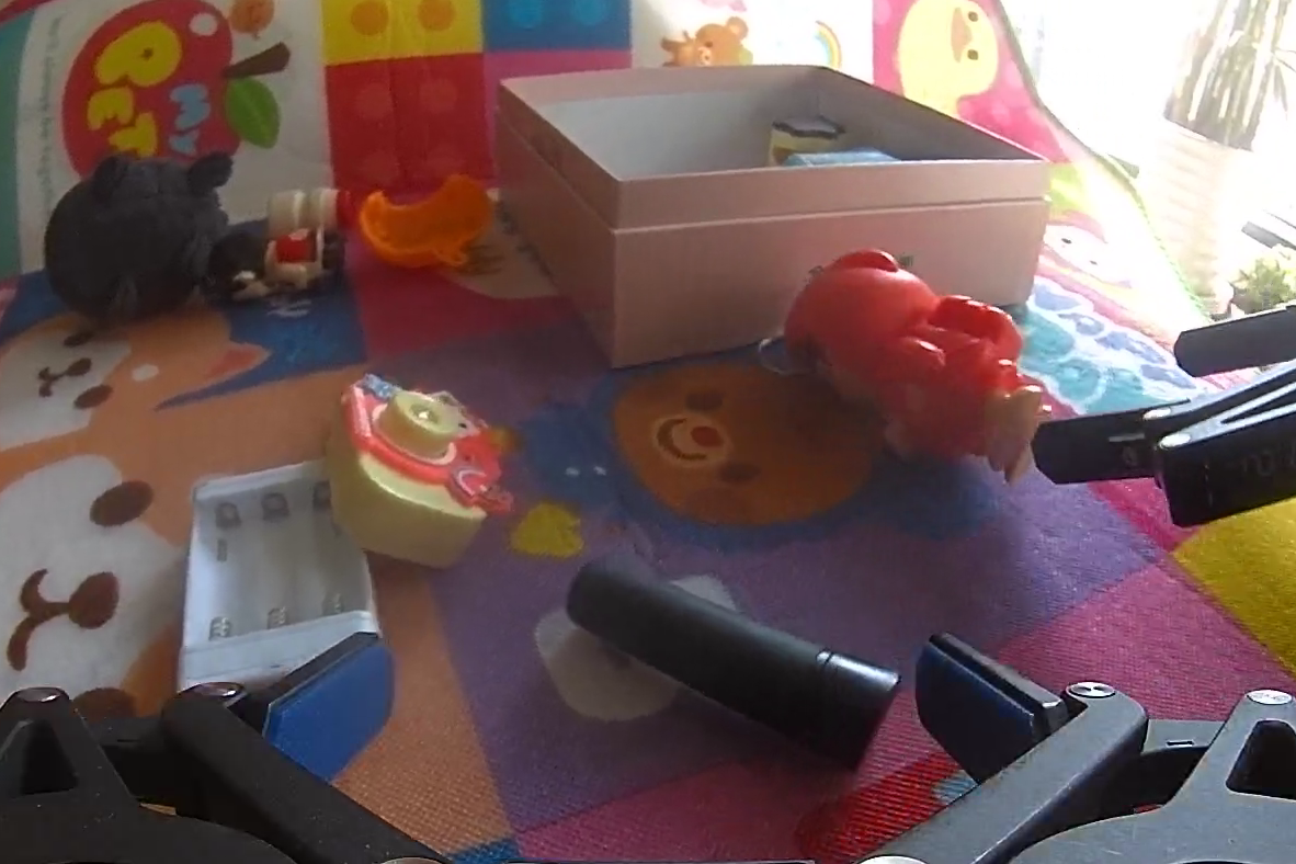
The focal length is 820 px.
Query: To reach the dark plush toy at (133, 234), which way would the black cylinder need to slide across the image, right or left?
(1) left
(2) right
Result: 1
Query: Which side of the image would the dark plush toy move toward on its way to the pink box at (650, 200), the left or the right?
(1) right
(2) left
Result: 1
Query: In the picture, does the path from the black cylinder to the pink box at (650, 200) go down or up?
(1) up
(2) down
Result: 1
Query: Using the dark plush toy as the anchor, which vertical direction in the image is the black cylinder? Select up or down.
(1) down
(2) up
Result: 1
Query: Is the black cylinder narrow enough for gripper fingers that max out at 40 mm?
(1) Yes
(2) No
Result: 1
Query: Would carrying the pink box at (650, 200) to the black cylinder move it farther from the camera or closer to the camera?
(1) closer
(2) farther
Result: 1
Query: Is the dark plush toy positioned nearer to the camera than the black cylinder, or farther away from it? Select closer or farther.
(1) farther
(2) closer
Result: 1
